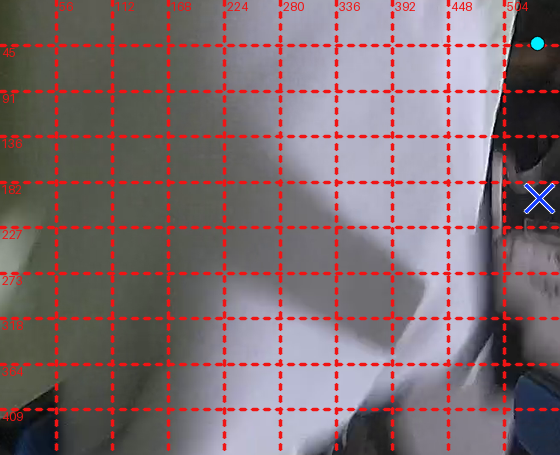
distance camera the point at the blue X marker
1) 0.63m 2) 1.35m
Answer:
2
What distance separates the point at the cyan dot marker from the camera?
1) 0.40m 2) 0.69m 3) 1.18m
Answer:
3
